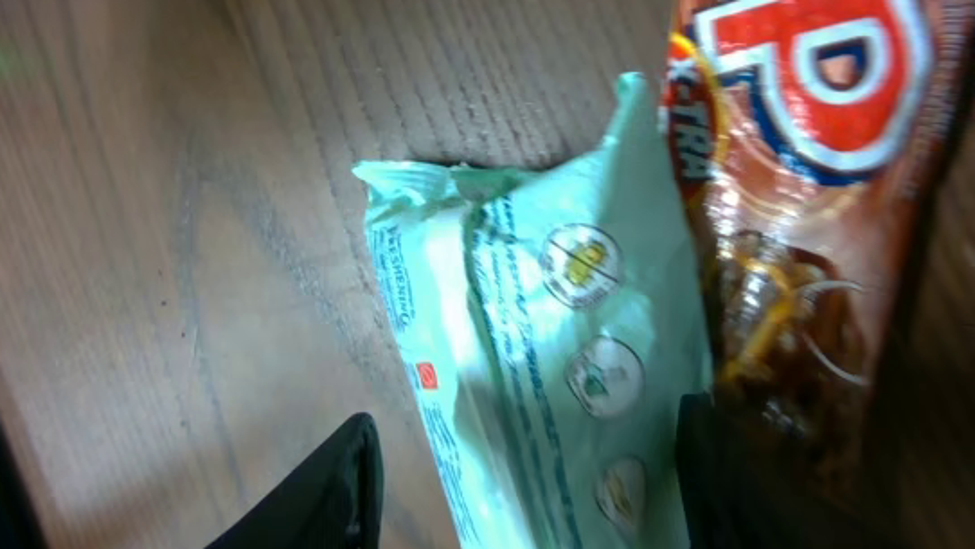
shift to point the fingers at the green wipes pack located at 538,263 = 0.2 inches to the right / 1.2 inches up.
the green wipes pack located at 538,263 depth along approach from fingertips = 0.3 inches.
